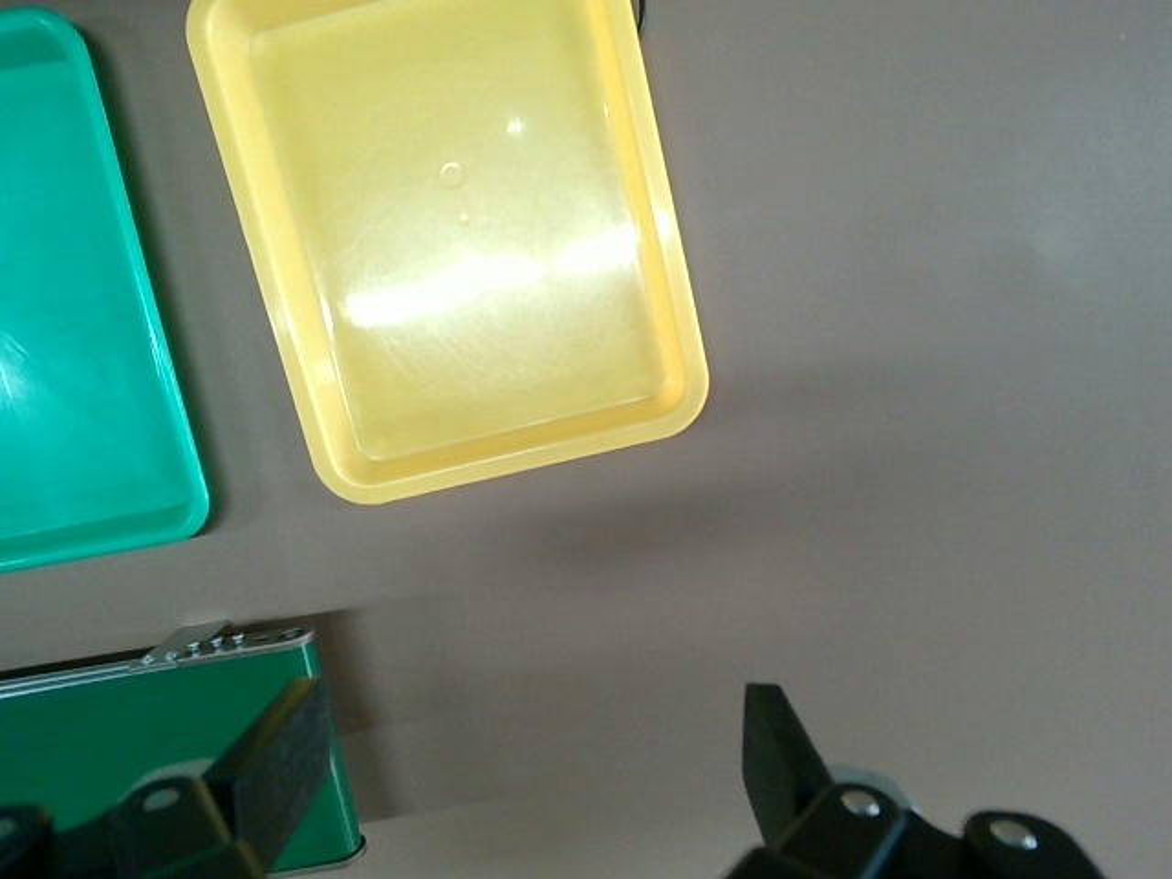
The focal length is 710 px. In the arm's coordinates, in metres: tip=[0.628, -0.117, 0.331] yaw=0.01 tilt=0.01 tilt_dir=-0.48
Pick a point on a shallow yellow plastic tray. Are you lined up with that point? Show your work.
Shallow yellow plastic tray: pixel (445, 163)
Going straight down, the gripper lands at: (567, 471)
Error right in the picture ≈ -0.077 m
Error up in the picture ≈ 0.206 m
Picture right, in the arm's axes = (cos(yaw), sin(yaw)) = (cos(0.01), sin(0.01)) = (1.000, 0.010)
Picture up, in the arm's axes = (-sin(yaw), cos(yaw)) = (-0.010, 1.000)
Move = error right · picture right + error up · picture up = -0.077 · (1.000, 0.010) + 0.206 · (-0.010, 1.000) = (-0.079, 0.205) m
Target = tip + move = (0.628, -0.117) + (-0.079, 0.205) = (0.549, 0.088) m
Distance to move = √((-0.079)² + 0.205²) = 0.220 m
Lined up (within 0.02 m)? 0.220 ≥ 0.02, so no
